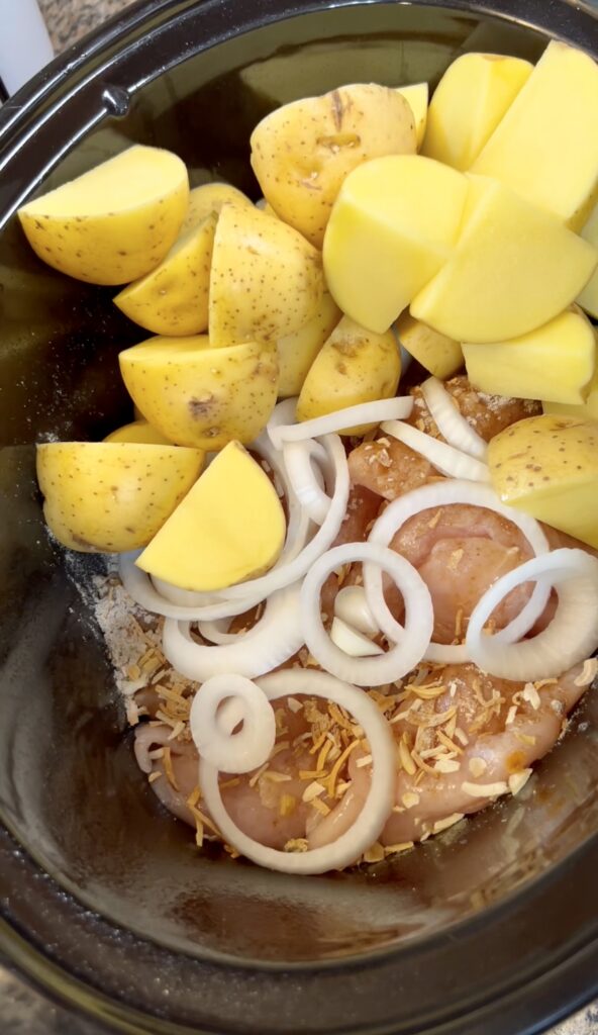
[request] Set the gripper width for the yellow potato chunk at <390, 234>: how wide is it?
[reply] 4.0 centimeters.
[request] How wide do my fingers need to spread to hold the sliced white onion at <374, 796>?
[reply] 6.7 centimeters.
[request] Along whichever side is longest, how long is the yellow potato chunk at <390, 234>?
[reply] 5.8 centimeters.
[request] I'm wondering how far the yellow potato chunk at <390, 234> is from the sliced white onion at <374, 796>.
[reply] 18.5 centimeters.
